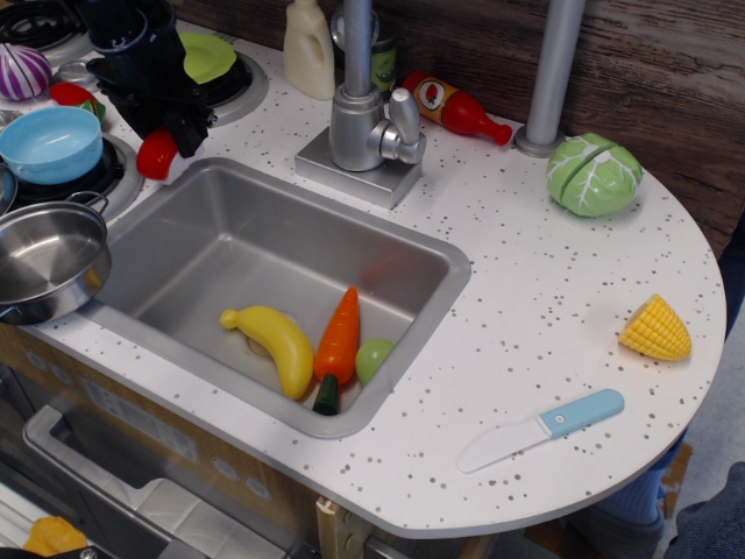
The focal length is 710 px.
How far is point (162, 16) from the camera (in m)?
0.482
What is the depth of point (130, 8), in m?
0.453
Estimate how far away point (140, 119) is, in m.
0.547
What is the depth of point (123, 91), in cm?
52.6
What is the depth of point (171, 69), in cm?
50.9
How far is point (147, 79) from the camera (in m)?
0.489
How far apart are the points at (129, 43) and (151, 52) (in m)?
0.025
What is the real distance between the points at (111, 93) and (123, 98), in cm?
1.0
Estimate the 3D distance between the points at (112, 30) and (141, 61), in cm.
2.8
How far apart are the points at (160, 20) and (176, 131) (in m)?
0.078
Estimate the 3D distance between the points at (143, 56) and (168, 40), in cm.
2.7
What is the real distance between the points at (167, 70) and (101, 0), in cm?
7.6
